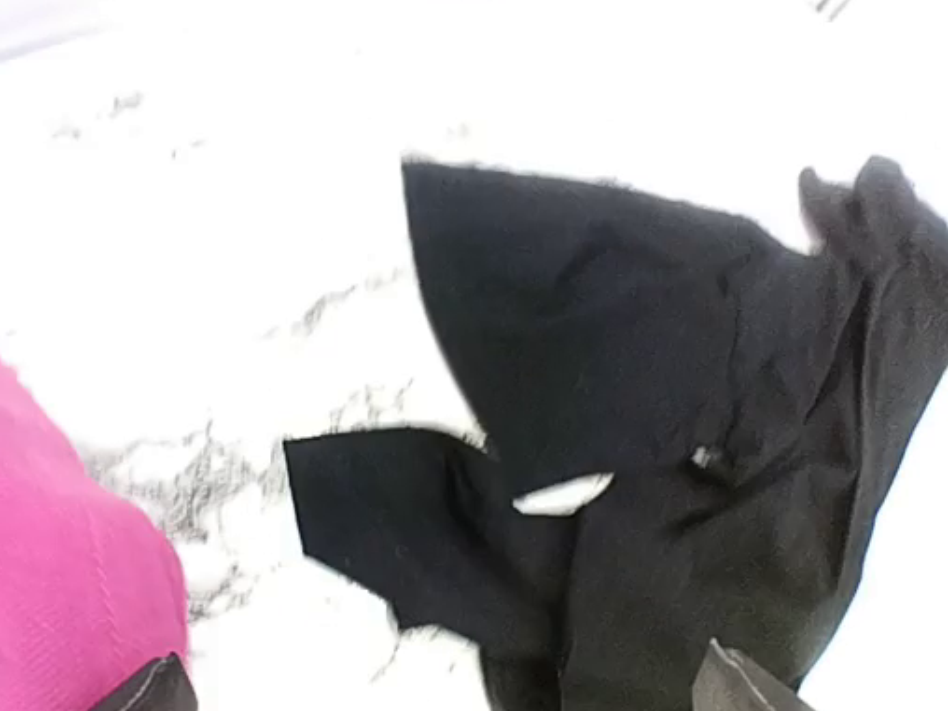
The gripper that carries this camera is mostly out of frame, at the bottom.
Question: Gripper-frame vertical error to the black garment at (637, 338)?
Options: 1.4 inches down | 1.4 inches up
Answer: 1.4 inches down

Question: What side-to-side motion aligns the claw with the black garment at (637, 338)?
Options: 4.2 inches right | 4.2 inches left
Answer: 4.2 inches right

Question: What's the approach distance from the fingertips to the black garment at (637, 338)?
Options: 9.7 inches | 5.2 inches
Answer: 9.7 inches

